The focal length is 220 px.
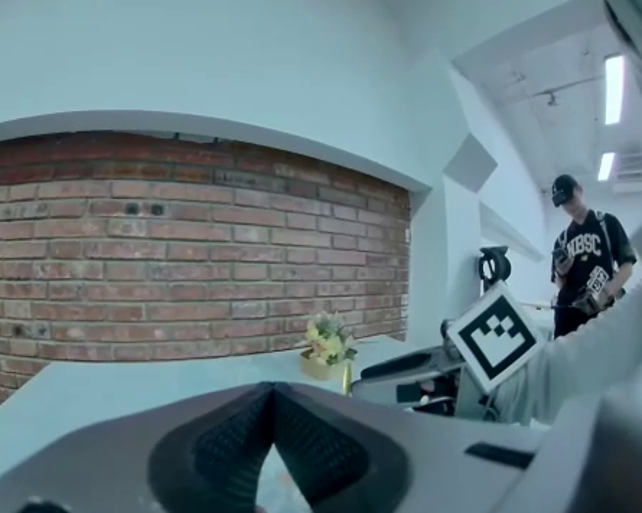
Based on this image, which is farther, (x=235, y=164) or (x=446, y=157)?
(x=446, y=157)

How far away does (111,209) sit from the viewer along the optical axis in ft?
1.39

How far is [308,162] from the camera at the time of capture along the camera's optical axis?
77.5 centimetres

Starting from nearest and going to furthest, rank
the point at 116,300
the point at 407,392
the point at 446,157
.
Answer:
the point at 407,392, the point at 116,300, the point at 446,157

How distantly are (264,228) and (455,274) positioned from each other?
0.84m

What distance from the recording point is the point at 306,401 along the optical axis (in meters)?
0.08

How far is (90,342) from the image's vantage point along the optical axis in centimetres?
36.0

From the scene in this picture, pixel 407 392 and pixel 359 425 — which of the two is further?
pixel 407 392

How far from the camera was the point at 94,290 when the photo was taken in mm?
385

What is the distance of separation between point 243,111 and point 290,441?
67.3 centimetres

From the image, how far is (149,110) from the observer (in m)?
0.38

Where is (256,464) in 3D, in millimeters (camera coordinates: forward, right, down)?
(73, -26, 99)

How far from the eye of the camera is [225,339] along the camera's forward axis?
0.58m

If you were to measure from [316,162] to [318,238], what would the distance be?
29.0 centimetres

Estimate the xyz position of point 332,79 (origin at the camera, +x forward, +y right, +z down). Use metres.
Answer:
(0.691, 0.066, -0.638)

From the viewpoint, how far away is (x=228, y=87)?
49.0 centimetres

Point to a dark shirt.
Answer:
[587,260]

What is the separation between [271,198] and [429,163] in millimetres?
767
